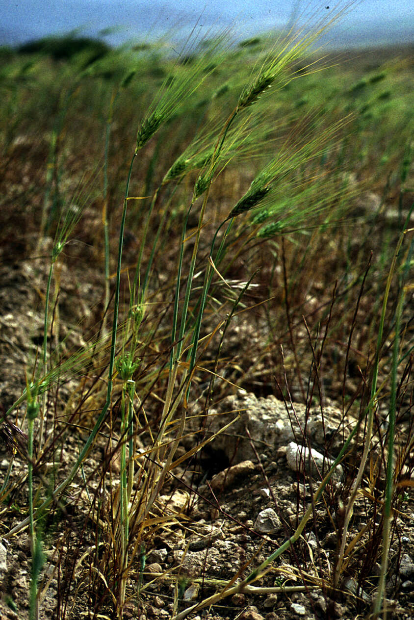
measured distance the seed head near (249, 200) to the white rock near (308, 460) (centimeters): 33
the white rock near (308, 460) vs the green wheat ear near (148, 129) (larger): white rock
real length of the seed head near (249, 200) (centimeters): 6
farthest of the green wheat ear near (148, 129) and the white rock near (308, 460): white rock
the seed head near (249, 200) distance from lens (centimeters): 76
